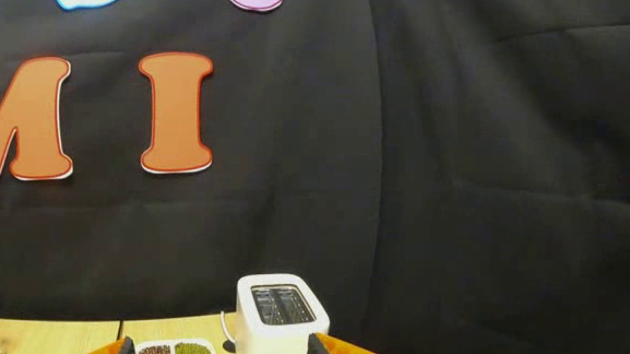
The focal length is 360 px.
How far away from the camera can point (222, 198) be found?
795 millimetres

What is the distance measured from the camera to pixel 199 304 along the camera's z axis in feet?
2.582

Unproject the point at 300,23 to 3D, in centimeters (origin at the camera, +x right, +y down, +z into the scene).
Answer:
(-1.3, -45.8, 85.2)

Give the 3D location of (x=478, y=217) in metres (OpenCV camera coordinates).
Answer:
(0.384, 0.098, 0.740)

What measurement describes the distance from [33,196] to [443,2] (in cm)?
115.6

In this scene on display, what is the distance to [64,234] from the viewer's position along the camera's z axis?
0.630m

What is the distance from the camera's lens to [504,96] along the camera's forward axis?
2.272 feet

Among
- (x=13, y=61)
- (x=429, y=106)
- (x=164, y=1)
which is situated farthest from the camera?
(x=429, y=106)

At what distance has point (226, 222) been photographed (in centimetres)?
80.4

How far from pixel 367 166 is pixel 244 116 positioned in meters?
0.361

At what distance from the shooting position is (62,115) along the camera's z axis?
23.97 inches

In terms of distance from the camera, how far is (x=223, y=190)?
2.606ft

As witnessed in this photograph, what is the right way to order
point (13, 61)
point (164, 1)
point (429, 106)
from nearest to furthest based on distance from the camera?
point (13, 61) → point (164, 1) → point (429, 106)

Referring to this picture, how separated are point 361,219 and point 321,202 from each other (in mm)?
135

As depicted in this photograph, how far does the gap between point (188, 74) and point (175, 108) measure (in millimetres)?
97

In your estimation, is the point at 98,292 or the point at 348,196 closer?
the point at 98,292

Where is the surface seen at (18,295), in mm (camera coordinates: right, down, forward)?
(-695, 335, 572)

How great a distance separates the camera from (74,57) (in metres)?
0.608

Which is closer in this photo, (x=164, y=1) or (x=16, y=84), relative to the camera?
(x=16, y=84)

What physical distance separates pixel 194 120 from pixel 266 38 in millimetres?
305

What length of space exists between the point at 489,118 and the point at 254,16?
2.058 ft

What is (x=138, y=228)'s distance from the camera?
2.330 ft

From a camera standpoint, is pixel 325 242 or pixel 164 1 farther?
pixel 325 242
